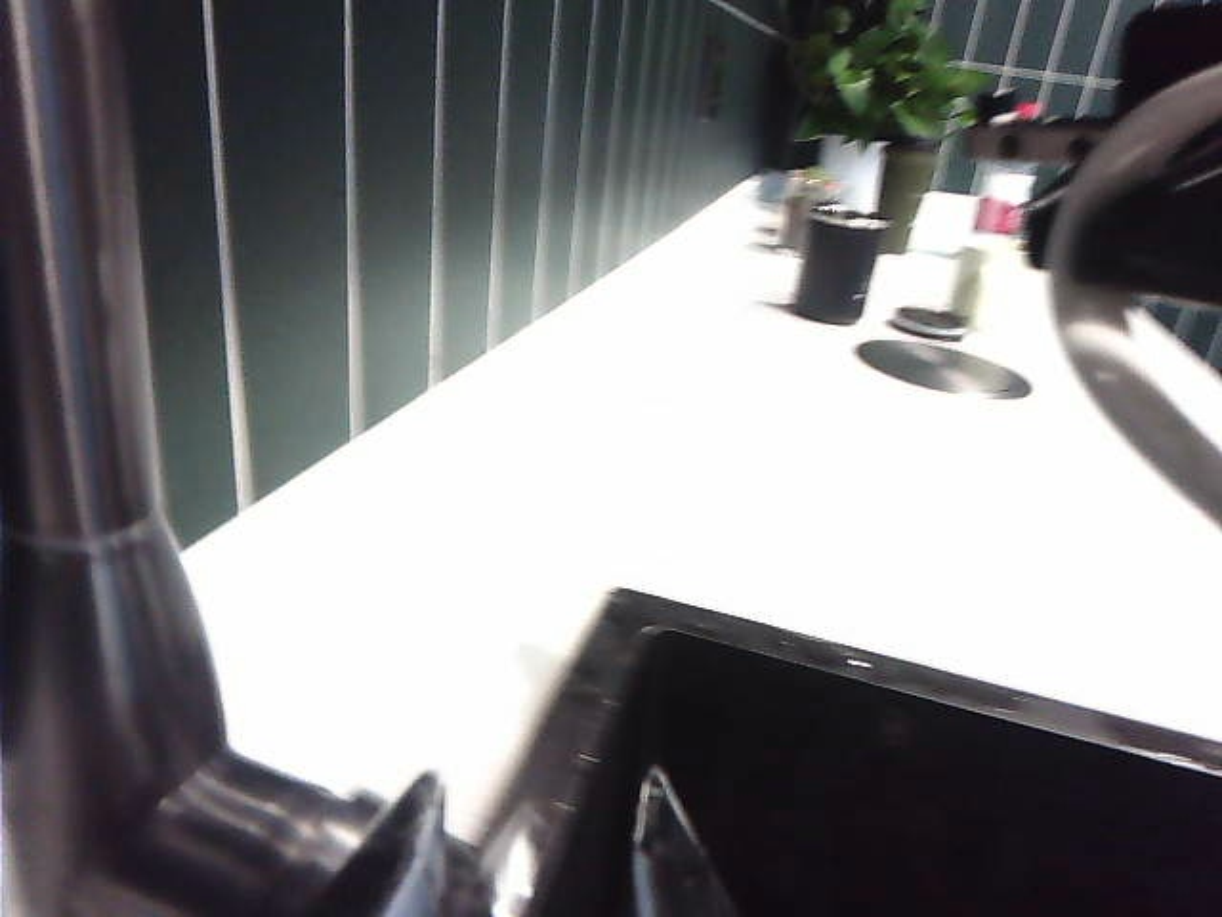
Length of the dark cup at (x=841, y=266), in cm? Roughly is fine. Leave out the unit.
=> 12
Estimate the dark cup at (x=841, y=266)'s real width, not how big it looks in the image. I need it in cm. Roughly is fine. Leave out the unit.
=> 7
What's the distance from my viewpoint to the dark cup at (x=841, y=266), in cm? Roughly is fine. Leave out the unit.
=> 88
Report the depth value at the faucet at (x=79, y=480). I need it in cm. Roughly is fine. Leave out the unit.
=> 14
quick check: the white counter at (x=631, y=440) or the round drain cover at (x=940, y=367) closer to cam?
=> white counter
